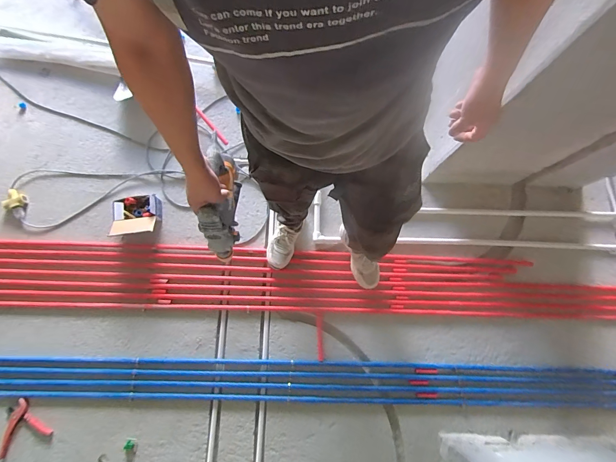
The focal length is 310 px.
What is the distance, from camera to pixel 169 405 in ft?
4.112

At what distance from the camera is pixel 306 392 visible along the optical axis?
126.7 cm

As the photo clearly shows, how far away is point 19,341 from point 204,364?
0.769 meters

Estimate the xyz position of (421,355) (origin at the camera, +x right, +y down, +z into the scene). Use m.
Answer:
(0.482, 0.535, 1.339)

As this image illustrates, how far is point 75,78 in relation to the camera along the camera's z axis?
1570mm

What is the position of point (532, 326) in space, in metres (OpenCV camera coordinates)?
(0.984, 0.422, 1.382)

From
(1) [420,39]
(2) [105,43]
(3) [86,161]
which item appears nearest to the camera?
(1) [420,39]

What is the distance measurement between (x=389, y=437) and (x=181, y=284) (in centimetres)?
107.6

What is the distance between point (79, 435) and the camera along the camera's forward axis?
1203mm

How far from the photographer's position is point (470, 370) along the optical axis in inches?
51.41

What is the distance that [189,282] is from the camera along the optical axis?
1.359 m

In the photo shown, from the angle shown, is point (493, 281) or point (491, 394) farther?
point (493, 281)

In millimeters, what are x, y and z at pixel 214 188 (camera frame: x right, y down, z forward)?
(-189, -85, 624)

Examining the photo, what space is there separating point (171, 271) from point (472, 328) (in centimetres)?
134.4

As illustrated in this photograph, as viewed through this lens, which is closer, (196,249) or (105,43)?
(196,249)

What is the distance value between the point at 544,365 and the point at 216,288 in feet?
4.736

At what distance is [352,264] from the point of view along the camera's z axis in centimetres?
132.3

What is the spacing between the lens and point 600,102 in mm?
929

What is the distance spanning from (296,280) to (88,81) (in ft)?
4.809

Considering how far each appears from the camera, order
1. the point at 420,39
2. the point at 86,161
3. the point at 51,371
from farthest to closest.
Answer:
the point at 86,161, the point at 51,371, the point at 420,39

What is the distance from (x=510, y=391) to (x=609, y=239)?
0.897m

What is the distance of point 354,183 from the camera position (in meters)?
0.687

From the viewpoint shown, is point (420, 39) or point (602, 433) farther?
point (602, 433)
